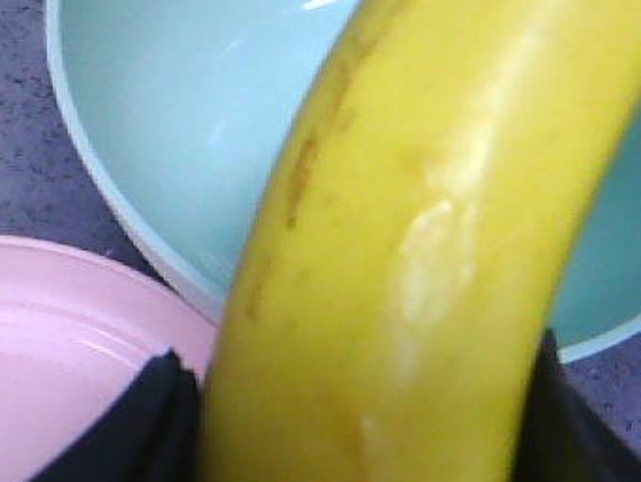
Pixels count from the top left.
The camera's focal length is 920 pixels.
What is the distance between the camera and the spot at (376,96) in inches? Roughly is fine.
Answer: 4
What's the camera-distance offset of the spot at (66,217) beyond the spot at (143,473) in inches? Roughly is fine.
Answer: 9
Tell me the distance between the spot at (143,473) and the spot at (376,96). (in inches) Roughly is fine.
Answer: 2
